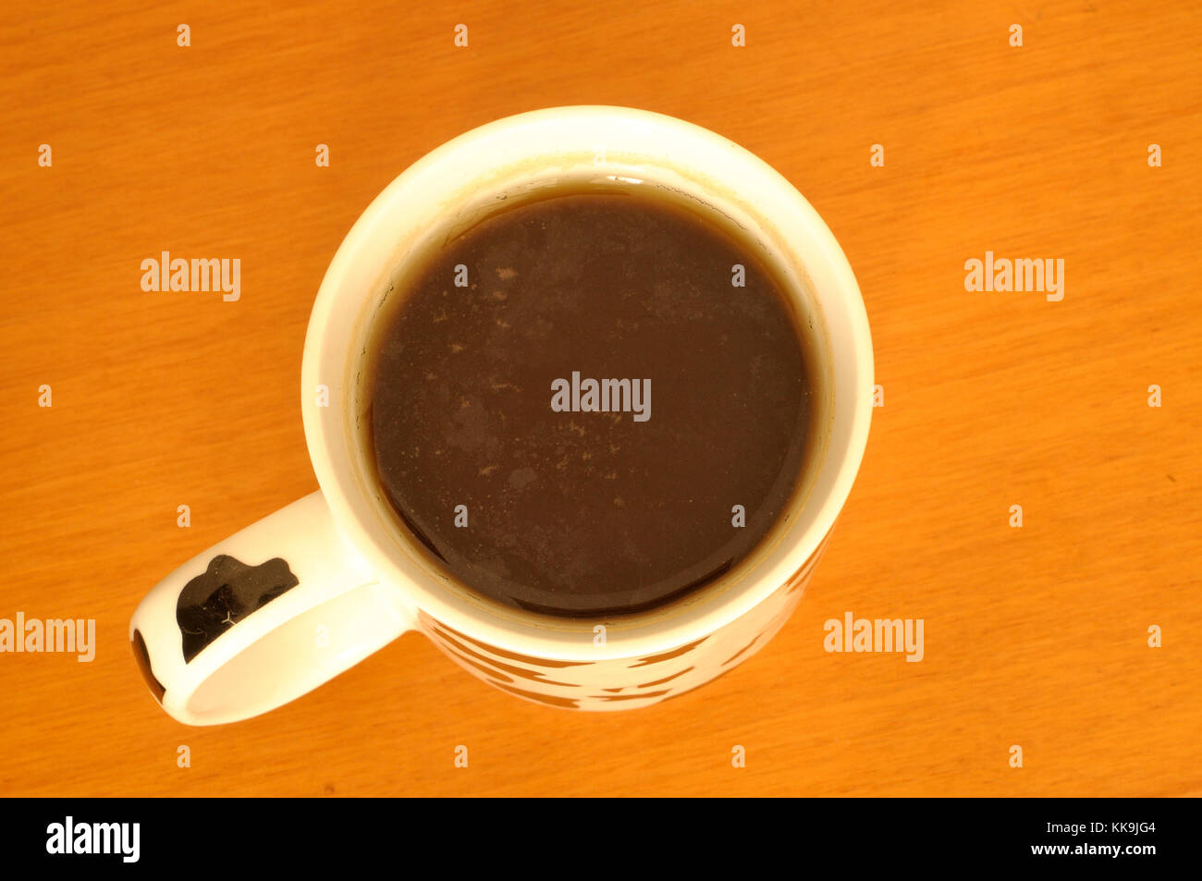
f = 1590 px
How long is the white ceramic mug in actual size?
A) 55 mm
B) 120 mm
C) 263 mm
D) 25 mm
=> B) 120 mm
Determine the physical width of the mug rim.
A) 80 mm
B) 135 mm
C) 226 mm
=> A) 80 mm
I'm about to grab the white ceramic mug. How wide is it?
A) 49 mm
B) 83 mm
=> B) 83 mm
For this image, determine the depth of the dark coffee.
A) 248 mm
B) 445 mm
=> A) 248 mm
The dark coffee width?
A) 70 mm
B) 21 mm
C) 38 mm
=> A) 70 mm
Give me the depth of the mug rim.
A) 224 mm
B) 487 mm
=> A) 224 mm
